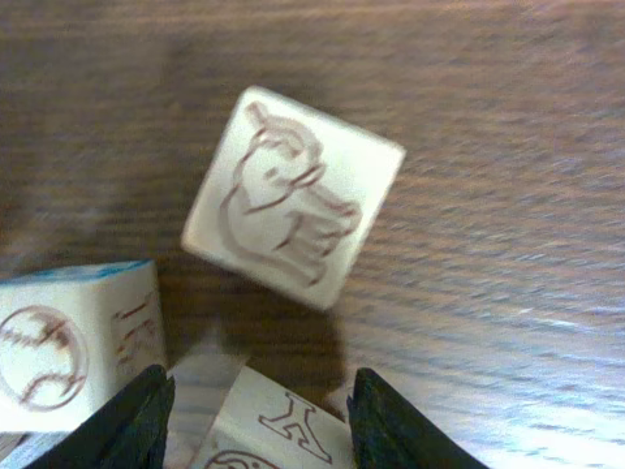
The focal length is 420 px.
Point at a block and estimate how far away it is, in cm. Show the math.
Position in the image: (301, 176)
Opposite edges: (254, 279), (326, 116)
Apparent size = √((326 − 254)² + (279 − 116)²) = 178 px
True size ≈ 3.1 cm
Depth = focal length × true size ÷ apparent size = 420 × 3.1 ÷ 178 = 7.3 cm
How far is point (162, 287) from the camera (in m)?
0.112
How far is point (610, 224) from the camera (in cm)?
9.5
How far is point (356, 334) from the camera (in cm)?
10.5
